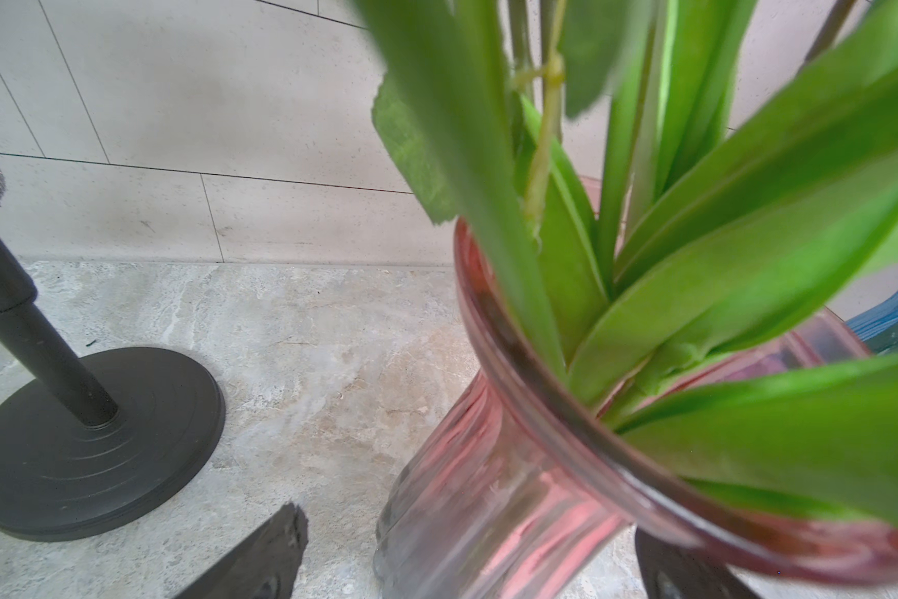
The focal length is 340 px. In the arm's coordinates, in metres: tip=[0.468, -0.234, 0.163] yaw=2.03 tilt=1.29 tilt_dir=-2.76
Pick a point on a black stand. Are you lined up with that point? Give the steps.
Black stand: pixel (104, 435)
Going straight down, the gripper lands at: (421, 587)
Offset right in the picture ~ -0.185 m
Offset up in the picture ~ 0.069 m
Picture right, in the arm's axes = (cos(yaw), sin(yaw)) = (cos(2.03), sin(2.03)) = (-0.443, 0.896)
Picture up, in the arm's axes = (-sin(yaw), cos(yaw)) = (-0.896, -0.443)
Move = offset right * picture right + offset up * picture up = -0.185 * (-0.443, 0.896) + 0.069 * (-0.896, -0.443) = (0.020, -0.196) m
New position = tip + move = (0.468, -0.234) + (0.020, -0.196) = (0.488, -0.430) m
Distance to move = sqrt(0.020**2 + (-0.196)**2) = 0.197 m
Lined up (within 0.02 m)? 0.197 >= 0.02, so no
